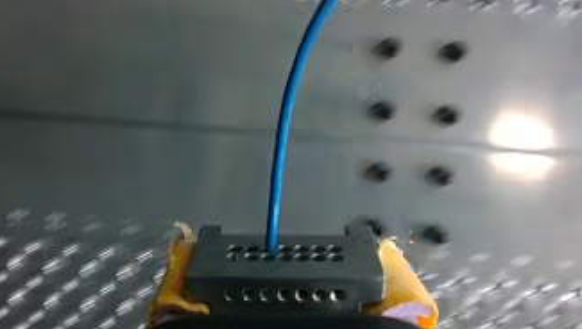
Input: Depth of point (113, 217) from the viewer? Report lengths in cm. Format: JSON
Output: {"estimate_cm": 27.9}
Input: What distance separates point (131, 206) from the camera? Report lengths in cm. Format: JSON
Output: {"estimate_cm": 27.7}
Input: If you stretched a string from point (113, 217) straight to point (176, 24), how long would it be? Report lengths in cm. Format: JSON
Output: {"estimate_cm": 10.4}
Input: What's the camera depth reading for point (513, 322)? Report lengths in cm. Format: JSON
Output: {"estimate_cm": 27.6}
